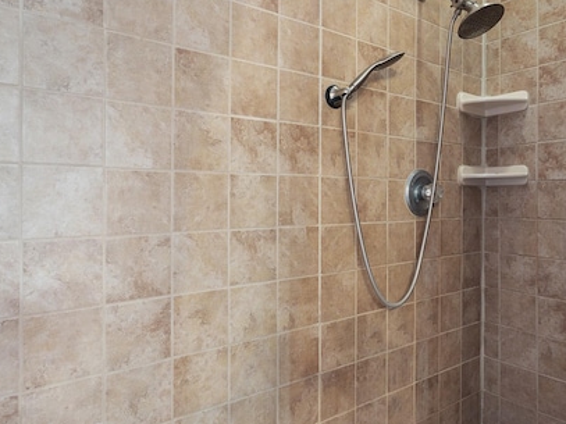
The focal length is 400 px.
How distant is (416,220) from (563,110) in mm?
672

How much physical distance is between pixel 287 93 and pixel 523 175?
1016mm

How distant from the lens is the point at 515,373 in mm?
1573

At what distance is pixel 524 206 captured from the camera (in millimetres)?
1524

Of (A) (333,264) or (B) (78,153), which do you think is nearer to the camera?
(B) (78,153)

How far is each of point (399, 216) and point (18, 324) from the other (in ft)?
3.57

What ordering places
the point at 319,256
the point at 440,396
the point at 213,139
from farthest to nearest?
the point at 440,396, the point at 319,256, the point at 213,139

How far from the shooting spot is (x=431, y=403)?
58.0 inches

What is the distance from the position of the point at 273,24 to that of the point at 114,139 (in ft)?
1.69

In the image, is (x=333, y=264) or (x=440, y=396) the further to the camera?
(x=440, y=396)

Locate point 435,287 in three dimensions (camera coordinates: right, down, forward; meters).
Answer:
(0.58, 0.28, 1.48)

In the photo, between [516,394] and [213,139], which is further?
[516,394]

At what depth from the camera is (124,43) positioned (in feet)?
2.80

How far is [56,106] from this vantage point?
79 centimetres

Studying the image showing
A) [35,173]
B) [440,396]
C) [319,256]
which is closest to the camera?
[35,173]

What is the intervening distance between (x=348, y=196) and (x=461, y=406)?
3.45 feet

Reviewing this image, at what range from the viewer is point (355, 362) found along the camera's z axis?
1246 mm

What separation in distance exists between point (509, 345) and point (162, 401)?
1373 mm

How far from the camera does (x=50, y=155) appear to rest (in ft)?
2.60

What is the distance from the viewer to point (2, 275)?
754 millimetres

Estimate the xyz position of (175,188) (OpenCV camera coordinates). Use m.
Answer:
(-0.24, -0.05, 0.92)

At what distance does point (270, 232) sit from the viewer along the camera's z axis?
1.07 m

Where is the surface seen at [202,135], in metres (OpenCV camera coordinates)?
(-0.19, -0.18, 0.95)
